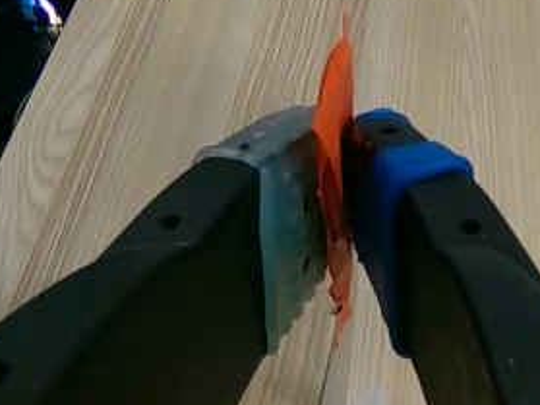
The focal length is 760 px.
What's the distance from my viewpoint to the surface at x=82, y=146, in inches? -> 19.2 inches
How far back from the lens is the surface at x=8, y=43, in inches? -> 48.3 inches
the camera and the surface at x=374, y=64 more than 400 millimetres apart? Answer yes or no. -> yes
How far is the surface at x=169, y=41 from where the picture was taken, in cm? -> 53.8 centimetres
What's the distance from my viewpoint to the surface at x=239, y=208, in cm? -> 9.7 centimetres
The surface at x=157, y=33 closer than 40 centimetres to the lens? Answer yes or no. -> no
